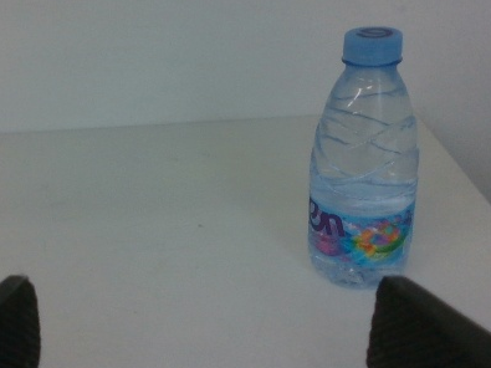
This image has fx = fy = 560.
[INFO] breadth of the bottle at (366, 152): 6 cm
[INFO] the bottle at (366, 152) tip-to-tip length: 17 cm
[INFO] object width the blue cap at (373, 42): 3 cm
